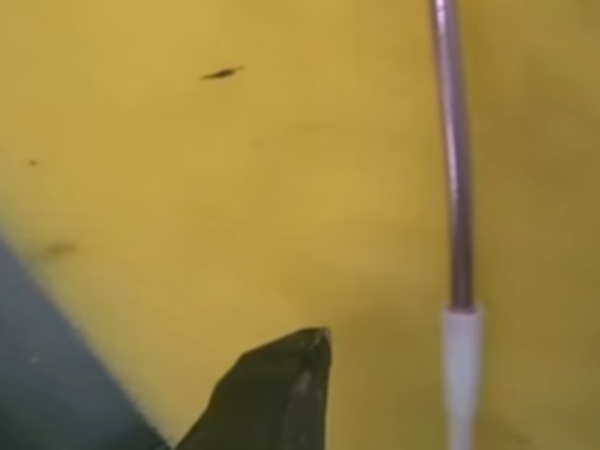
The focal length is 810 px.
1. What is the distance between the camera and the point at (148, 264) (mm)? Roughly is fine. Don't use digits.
One hundred seven millimetres.
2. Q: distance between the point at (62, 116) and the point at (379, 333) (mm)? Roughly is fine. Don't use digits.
Forty-eight millimetres.
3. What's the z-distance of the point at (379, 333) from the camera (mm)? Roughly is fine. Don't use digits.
One hundred three millimetres.
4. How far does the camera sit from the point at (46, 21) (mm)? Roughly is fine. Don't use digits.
One hundred one millimetres.
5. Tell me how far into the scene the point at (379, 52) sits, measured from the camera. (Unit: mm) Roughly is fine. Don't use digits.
Ninety-five millimetres.
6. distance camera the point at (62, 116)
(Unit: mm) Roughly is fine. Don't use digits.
One hundred four millimetres.
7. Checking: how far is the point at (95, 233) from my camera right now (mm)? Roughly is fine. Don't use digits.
One hundred seven millimetres.
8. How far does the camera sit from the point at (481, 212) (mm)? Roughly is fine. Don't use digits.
Ninety-five millimetres.
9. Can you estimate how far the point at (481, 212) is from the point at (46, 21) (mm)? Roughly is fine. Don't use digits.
Fifty-seven millimetres.
